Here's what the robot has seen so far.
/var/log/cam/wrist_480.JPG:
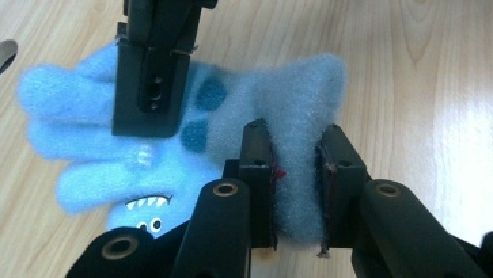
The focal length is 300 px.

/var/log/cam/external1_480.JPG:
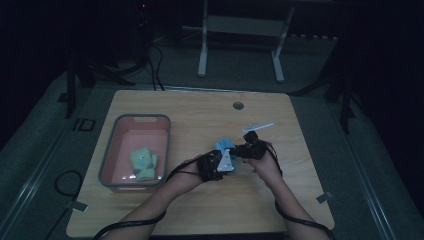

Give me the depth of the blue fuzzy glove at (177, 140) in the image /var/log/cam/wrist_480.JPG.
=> 121 mm.
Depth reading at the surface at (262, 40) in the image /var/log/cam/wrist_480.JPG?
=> 213 mm.
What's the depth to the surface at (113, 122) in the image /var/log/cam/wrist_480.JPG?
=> 113 mm.
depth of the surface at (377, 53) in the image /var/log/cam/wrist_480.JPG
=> 180 mm.
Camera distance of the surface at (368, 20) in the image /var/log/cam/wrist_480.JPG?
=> 191 mm.
